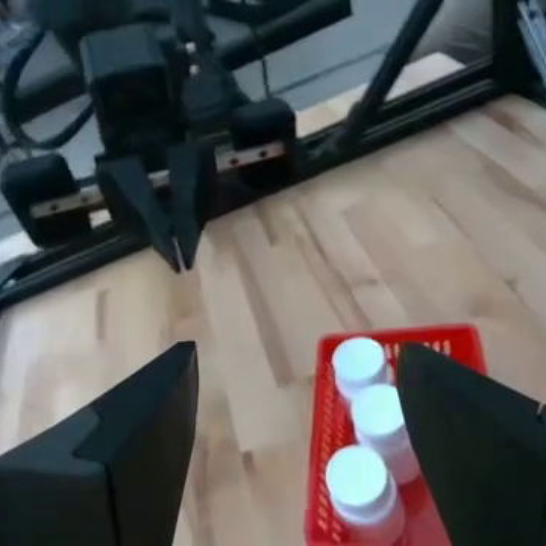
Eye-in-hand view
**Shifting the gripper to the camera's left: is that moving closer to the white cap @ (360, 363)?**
no

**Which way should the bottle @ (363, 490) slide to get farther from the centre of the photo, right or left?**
right

